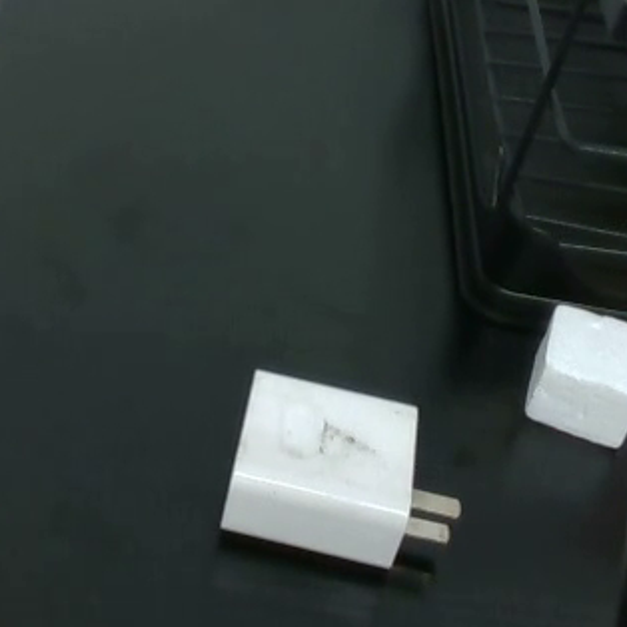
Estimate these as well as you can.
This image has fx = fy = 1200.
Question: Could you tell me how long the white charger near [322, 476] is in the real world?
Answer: I'd put the white charger near [322, 476] at 7.1 centimetres.

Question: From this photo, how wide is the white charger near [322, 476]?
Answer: Looks like 5.0 centimetres.

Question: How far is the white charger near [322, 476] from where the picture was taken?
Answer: Roughly 35.0 centimetres.

